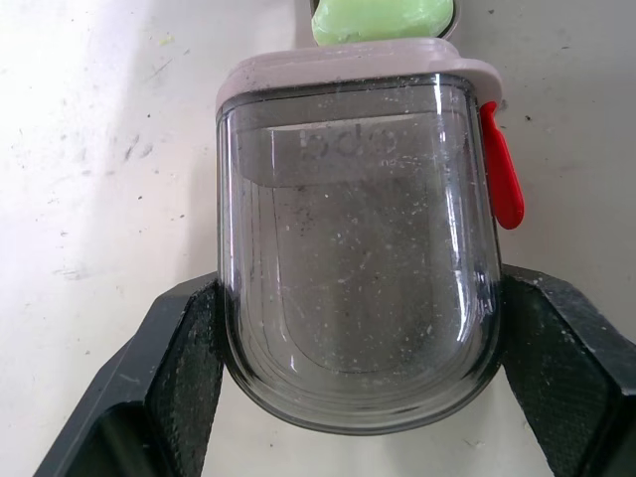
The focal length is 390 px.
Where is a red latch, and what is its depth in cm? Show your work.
Position in the image: (502, 178)
Opposite edges: (483, 106), (514, 229)
Size in pixels = sqrt((514 - 483)^2 + (229 - 106)^2) = 127 px
Physical size ≈ 3.2 cm
Depth = focal length * physical size / size in pixels = 390 * 3.2 / 127 = 9.8 cm
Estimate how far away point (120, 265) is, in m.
0.146
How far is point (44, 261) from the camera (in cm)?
15.4
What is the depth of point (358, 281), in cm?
8.5
